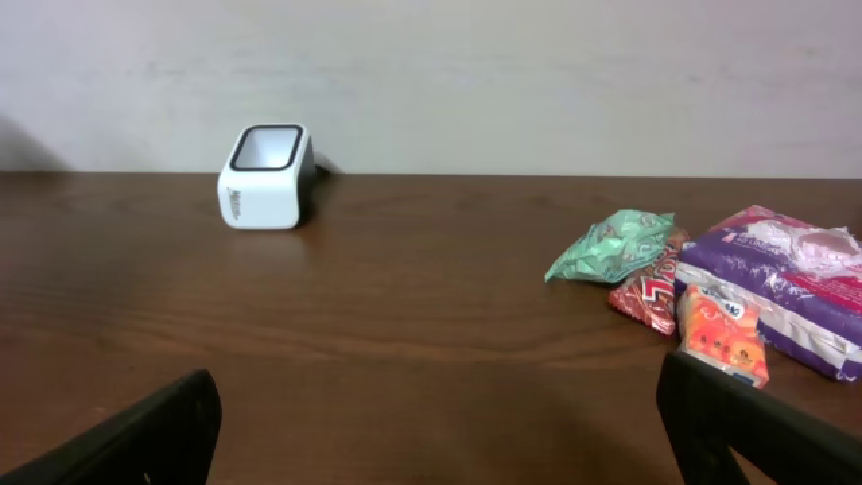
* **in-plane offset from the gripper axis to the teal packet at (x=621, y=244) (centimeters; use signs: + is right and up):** [+16.4, -8.6]
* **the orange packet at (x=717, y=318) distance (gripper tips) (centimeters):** 29.0
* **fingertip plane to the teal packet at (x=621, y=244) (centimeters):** 26.5
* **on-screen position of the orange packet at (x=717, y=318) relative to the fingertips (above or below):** above
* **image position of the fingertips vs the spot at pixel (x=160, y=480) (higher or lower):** higher
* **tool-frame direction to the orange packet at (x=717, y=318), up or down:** down
